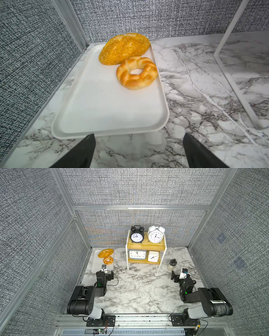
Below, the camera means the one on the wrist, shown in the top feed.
Does the end effector need a leftward or rightward shift to align with the white tray located at [102, 109]? Answer in a sentence.
I'm going with left.
How far does the hand need to go straight ahead to be even with the white tray located at [102, 109], in m? Tell me briefly.
Close to 0.088 meters.
